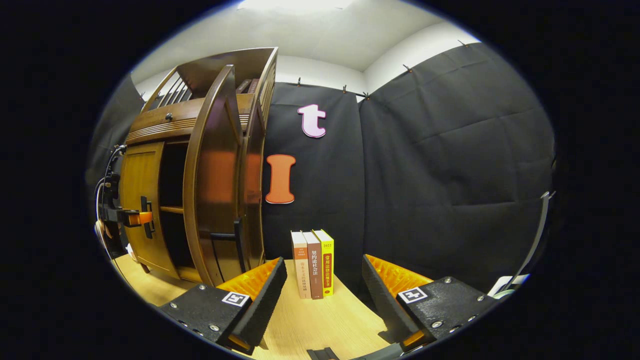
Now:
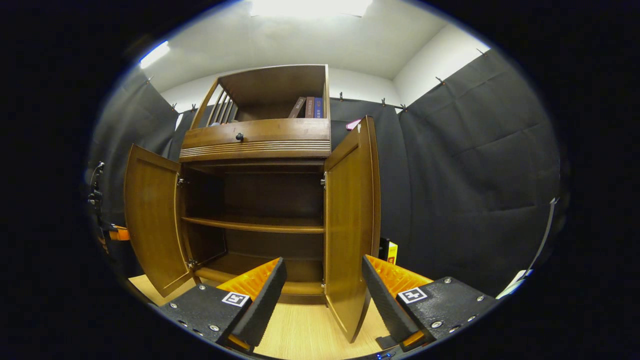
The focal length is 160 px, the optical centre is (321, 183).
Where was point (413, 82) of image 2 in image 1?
[383, 73]
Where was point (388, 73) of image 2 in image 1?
[359, 64]
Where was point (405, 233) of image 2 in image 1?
[358, 229]
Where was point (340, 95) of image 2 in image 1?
[298, 80]
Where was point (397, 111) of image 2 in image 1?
[358, 98]
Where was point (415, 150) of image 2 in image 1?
[373, 138]
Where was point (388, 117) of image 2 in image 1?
[347, 104]
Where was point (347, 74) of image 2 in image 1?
[315, 63]
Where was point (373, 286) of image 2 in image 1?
on the gripper
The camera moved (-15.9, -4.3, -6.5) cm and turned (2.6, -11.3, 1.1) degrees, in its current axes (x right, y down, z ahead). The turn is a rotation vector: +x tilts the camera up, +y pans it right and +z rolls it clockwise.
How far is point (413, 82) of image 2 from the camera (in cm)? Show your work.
Match in image 1: (383, 73)
Lens distortion: too large to triangulate
Depth by eye ≈ 147.8 cm
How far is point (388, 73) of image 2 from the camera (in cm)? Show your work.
Match in image 1: (359, 64)
Lens distortion: too large to triangulate
Depth by eye ≈ 186.8 cm
